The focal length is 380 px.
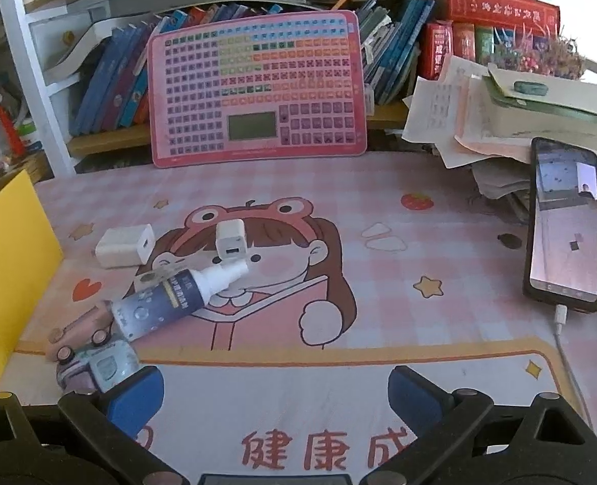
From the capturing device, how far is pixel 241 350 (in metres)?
0.268

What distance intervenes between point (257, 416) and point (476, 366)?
6.10 inches

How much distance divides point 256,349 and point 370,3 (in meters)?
0.520

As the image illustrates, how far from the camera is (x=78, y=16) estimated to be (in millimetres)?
619

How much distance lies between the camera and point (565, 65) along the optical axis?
44.4 cm

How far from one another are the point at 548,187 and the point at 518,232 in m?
0.076

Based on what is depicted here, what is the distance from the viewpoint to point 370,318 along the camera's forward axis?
283 mm

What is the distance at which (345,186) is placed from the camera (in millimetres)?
452

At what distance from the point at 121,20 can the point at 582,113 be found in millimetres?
718

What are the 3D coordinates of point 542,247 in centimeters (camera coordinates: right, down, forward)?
(20.7, -0.1, 27.5)

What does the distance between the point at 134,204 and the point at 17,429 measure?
0.452 meters

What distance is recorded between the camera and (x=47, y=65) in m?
0.537

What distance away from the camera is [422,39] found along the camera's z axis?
514 millimetres

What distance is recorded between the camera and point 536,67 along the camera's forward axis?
462 mm

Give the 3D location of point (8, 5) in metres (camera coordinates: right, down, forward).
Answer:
(-0.462, -0.415, 0.397)

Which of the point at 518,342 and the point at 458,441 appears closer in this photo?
the point at 458,441

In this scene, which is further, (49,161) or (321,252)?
(49,161)

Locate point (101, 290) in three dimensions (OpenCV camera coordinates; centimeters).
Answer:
(-19.1, 4.4, 33.3)

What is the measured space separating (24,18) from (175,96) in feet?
1.067

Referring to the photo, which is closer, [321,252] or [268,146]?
[321,252]

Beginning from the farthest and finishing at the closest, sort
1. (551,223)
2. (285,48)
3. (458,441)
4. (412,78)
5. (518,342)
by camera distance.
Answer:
(412,78) → (285,48) → (551,223) → (518,342) → (458,441)

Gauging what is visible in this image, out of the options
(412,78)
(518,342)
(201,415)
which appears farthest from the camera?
(412,78)

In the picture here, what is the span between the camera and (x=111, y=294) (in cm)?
32.8
